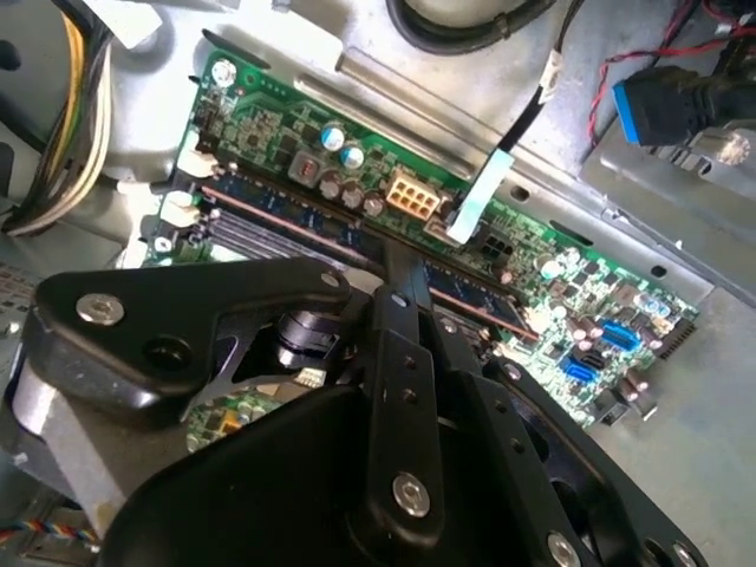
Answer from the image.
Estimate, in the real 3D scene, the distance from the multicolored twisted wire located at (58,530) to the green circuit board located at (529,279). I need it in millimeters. roughly 251 millimeters
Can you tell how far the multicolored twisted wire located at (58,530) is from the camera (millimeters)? roughly 220 millimeters
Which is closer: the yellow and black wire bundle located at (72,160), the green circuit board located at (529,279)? the yellow and black wire bundle
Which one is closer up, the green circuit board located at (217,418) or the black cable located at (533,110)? the black cable
